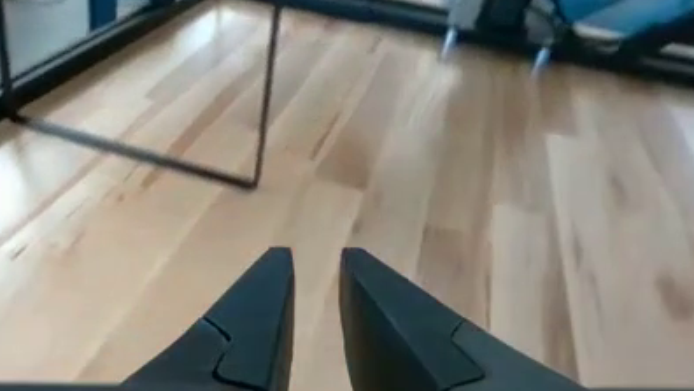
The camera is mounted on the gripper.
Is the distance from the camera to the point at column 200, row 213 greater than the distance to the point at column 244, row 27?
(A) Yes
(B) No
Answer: (B) No
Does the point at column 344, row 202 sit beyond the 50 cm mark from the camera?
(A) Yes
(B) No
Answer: (B) No
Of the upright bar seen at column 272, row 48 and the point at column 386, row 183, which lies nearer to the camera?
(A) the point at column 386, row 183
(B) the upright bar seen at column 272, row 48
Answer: (B) the upright bar seen at column 272, row 48
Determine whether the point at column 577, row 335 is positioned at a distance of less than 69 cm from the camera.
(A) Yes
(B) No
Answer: (A) Yes
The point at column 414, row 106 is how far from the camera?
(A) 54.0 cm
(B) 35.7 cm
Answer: (A) 54.0 cm
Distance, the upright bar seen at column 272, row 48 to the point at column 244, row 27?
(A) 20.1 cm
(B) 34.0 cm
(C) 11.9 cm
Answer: (B) 34.0 cm
